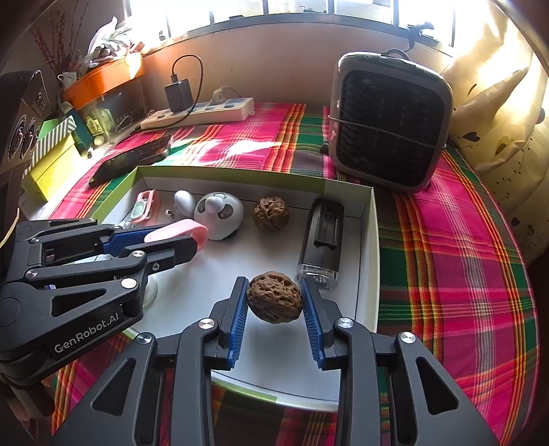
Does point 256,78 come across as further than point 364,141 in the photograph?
Yes

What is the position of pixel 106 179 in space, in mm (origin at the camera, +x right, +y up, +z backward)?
(-267, 81, -253)

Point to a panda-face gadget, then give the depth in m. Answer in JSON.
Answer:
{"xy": [219, 212], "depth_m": 0.159}

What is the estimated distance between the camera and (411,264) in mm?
142

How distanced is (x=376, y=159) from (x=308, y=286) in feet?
0.46

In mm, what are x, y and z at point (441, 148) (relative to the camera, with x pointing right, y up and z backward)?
(152, 74, -134)

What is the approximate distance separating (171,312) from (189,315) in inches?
0.56

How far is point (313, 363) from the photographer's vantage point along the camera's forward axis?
0.10 metres

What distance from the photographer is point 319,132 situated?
0.29 metres

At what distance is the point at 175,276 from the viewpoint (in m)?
0.15

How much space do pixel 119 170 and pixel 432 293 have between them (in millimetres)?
407

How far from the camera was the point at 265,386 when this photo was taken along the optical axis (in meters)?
0.10

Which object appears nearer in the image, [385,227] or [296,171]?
[385,227]

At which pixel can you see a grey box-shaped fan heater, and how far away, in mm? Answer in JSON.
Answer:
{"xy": [387, 120], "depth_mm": 144}

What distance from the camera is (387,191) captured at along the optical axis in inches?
7.66

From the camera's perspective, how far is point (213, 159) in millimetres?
252

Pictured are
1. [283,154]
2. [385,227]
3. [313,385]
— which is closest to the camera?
[313,385]

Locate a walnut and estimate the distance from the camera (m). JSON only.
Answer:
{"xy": [271, 212], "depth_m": 0.151}

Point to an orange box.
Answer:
(106,77)

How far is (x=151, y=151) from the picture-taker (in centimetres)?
27.1

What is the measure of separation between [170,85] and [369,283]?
0.46 metres
